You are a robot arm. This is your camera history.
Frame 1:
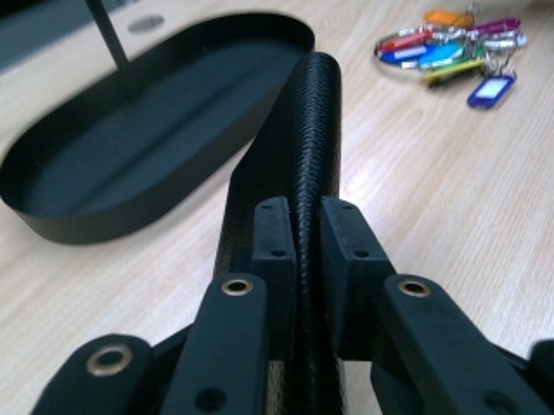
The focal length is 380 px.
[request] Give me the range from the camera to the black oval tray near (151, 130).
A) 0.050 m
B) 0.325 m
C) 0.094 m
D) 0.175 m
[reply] B)
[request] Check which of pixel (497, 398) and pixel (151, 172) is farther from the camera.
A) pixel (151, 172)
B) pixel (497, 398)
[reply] A)
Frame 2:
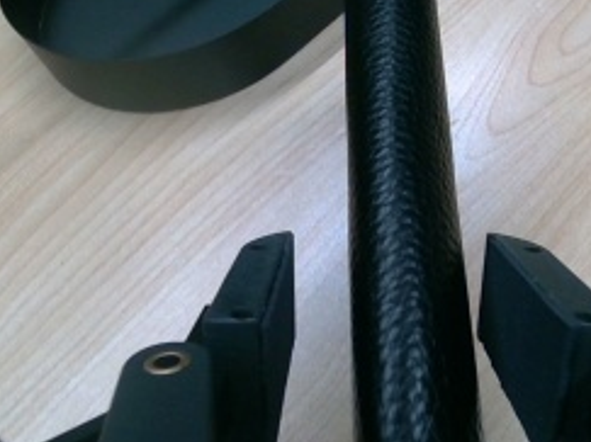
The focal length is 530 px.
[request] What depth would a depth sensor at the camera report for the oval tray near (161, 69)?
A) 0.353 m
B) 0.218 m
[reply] B)
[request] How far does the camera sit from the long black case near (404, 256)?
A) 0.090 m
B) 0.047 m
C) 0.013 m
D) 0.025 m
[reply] A)
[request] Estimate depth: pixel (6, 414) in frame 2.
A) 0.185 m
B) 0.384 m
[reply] A)
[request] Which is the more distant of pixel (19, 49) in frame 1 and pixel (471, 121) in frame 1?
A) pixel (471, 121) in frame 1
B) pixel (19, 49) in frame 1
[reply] B)
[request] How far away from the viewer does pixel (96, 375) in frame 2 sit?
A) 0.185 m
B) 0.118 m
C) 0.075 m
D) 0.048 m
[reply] A)
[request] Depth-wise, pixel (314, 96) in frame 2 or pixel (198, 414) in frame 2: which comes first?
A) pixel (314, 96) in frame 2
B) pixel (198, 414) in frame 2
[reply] B)
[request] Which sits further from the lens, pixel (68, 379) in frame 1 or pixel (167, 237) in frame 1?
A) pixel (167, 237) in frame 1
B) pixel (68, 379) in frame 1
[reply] A)
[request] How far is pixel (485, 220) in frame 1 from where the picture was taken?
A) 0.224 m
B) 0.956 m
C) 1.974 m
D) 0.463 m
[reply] A)
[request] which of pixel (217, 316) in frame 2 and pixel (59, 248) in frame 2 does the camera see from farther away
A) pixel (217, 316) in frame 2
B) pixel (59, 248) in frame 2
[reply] B)
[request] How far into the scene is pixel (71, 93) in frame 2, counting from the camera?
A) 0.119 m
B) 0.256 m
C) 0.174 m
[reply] B)
